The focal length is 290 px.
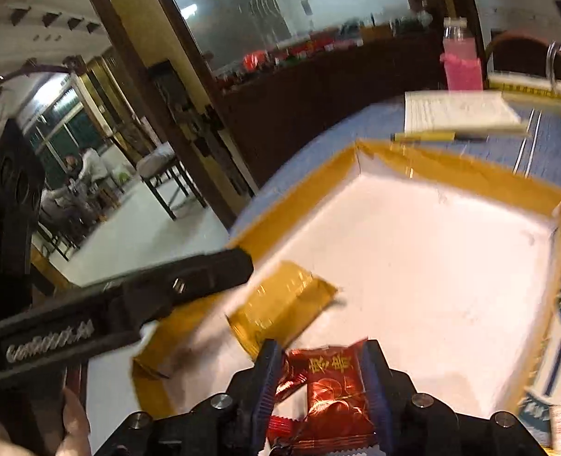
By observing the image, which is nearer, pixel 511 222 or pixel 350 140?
pixel 511 222

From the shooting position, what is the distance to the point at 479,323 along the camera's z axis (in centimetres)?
14.2

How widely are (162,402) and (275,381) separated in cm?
15.1

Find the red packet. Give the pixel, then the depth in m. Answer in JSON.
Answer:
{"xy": [334, 391], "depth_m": 0.127}

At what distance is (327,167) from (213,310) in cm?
17.7

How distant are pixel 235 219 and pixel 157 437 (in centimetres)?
141.8

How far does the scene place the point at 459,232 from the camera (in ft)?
0.66

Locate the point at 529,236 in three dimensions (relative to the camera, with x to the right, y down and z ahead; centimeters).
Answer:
(20.0, -0.2, 16.7)

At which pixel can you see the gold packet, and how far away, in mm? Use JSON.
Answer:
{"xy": [283, 308], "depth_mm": 182}

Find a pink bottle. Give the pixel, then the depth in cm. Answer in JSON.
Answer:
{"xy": [462, 62], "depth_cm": 40.6}

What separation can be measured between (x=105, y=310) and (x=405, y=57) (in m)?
1.52

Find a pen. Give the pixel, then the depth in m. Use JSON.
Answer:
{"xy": [434, 137], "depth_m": 0.321}

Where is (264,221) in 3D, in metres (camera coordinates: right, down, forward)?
(-0.015, -0.006, 0.255)

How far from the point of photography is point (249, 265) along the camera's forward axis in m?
0.12

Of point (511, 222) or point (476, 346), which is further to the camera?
point (511, 222)

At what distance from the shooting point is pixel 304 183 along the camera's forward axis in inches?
10.74

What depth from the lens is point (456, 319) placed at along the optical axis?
0.15 metres

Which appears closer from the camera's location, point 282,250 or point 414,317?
point 414,317

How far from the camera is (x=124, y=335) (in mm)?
70

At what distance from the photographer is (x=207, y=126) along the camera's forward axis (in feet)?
3.93

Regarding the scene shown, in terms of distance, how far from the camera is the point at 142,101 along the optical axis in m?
1.03
